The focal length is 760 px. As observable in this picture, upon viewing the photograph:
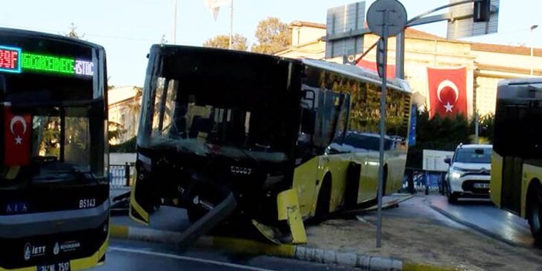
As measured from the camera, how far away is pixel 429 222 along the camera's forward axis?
16.2 metres

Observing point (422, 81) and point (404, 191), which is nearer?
point (404, 191)

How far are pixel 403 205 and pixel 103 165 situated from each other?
14.5 metres

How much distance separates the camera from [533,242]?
14.0 metres

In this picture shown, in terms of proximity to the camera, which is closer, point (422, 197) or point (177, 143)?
point (177, 143)

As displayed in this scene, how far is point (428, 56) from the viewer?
54.6 m

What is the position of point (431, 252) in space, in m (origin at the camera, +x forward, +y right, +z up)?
(11.68, 2.49, -1.82)

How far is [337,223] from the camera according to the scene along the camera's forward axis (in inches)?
600

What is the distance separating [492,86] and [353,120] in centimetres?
4538

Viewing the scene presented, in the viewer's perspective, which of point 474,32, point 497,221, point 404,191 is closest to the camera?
point 497,221

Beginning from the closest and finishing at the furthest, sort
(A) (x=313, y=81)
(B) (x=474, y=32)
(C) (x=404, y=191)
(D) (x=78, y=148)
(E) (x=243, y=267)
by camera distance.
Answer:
(D) (x=78, y=148) < (E) (x=243, y=267) < (A) (x=313, y=81) < (B) (x=474, y=32) < (C) (x=404, y=191)

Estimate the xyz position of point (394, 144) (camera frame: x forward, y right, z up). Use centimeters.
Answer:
(1938, 316, -24)

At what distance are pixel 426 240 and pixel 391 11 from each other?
4059 millimetres

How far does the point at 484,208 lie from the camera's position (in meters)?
22.0

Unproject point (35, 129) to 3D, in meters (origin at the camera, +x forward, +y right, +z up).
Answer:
(7.14, -2.22, 0.06)

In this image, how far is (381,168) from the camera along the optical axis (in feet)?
38.7

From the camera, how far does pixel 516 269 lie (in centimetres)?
1052

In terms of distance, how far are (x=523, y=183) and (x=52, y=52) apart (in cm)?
1016

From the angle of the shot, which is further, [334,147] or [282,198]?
[334,147]

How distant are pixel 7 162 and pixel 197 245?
5.57m

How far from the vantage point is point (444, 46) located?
55531 mm

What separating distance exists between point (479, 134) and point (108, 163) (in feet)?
132

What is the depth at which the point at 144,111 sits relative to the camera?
11.9 metres
